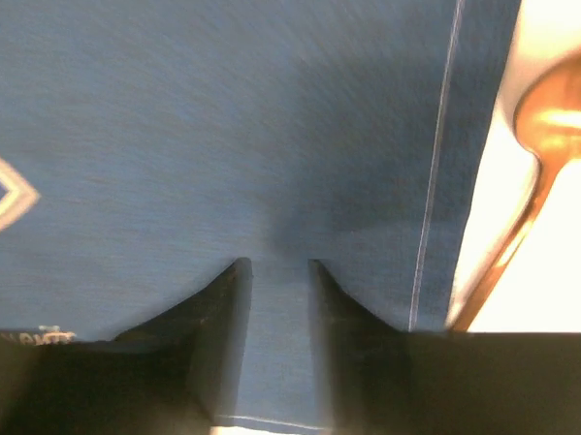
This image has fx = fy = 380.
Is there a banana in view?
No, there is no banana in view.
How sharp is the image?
Somewhat blurry
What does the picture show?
A dark gripper is above a blue fabric mat with pale stitching, with a shiny copper-gold spoon on a white surface to the right.
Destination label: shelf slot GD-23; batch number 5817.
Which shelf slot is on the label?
GD-23
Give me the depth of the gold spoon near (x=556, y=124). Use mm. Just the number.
123
